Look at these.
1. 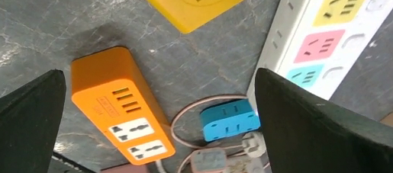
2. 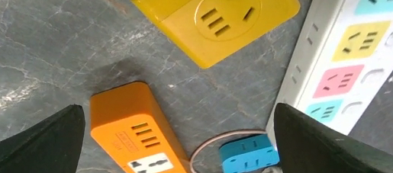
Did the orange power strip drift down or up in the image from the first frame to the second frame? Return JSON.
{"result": "down"}
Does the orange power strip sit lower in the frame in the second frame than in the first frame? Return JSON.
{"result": "yes"}
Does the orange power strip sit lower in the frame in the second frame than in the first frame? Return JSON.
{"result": "yes"}
